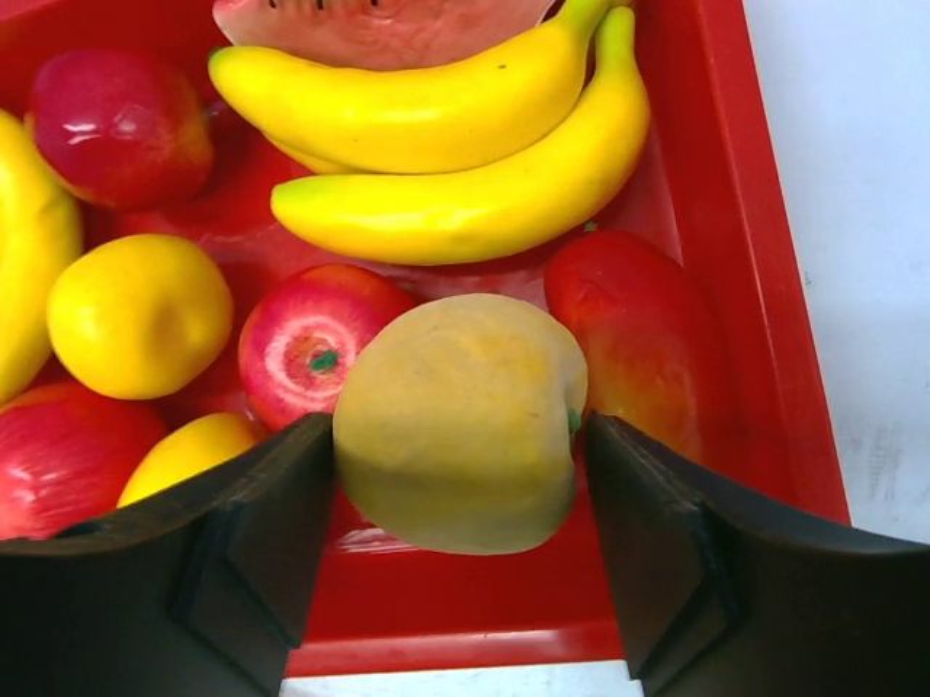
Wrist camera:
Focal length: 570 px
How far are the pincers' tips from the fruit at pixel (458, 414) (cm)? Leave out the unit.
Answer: 3.0
